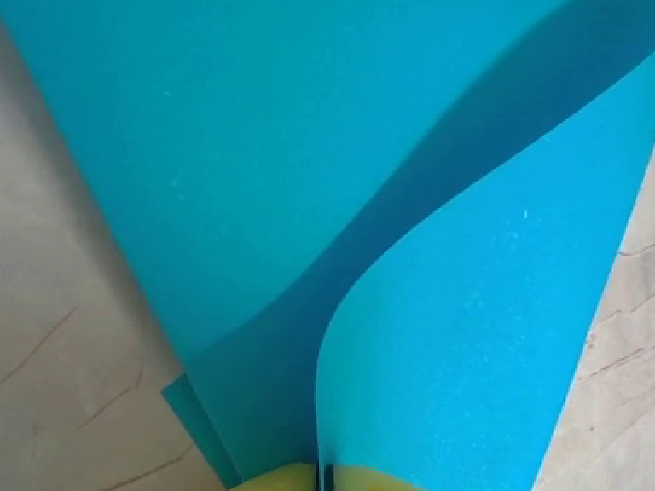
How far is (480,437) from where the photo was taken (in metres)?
0.110

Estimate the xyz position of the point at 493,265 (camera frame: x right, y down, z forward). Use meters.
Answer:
(0.025, 0.003, 0.103)

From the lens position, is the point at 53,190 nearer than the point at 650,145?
Yes

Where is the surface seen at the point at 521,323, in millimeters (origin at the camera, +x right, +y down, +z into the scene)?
(32, 13, 109)

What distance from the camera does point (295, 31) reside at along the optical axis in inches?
2.98

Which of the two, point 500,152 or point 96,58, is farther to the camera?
point 500,152

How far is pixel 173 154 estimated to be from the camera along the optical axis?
2.78 inches

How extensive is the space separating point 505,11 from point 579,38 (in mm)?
17

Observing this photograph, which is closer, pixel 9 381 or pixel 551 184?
pixel 9 381

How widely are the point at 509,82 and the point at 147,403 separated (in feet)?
0.216

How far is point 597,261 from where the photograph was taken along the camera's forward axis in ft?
0.393

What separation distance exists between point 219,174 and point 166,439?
0.032 m

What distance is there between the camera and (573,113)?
0.106 metres

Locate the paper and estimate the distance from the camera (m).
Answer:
(345, 96), 0.081 m

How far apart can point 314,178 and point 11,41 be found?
3.6 centimetres

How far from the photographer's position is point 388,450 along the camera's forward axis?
98 millimetres

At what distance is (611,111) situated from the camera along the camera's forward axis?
0.367 ft

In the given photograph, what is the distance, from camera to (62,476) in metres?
0.073
